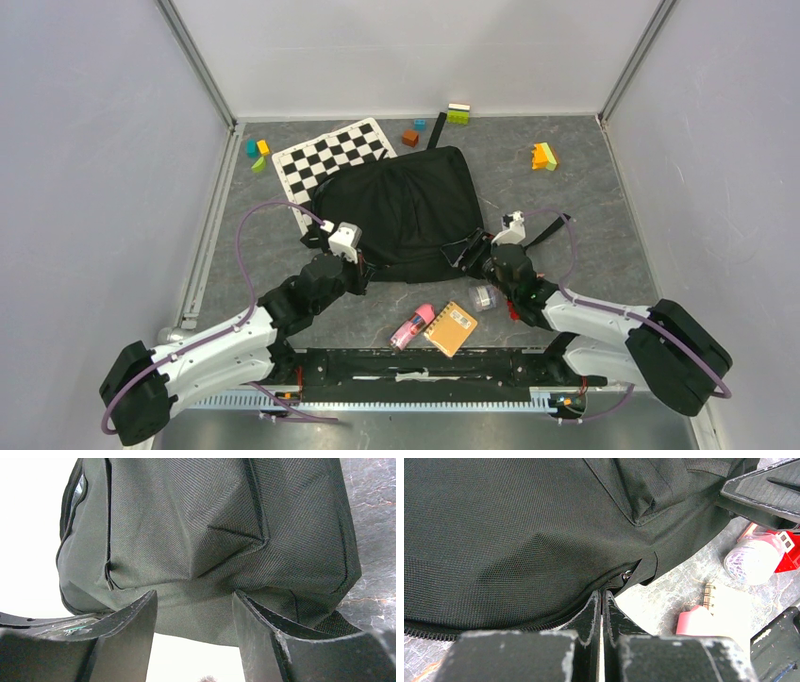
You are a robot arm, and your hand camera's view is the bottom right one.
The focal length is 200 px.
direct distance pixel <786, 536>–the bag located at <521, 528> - 457mm
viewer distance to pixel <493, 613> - 111mm
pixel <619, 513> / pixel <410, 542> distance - 133mm
